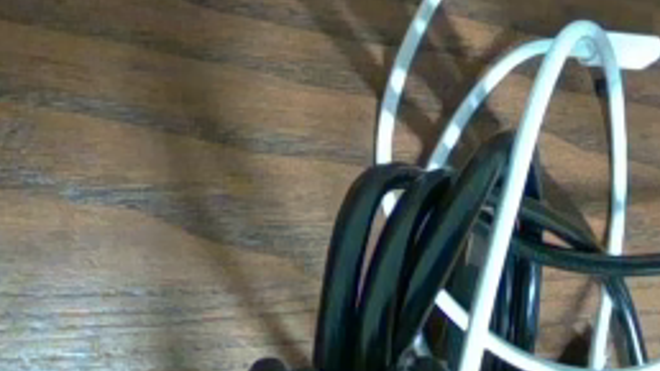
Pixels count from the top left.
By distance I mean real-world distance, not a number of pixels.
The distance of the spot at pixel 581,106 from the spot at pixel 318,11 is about 6.7cm.
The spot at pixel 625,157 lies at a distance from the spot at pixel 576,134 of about 1.5cm.
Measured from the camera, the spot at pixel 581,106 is 18.6cm away.
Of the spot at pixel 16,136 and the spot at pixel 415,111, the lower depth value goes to the spot at pixel 16,136.
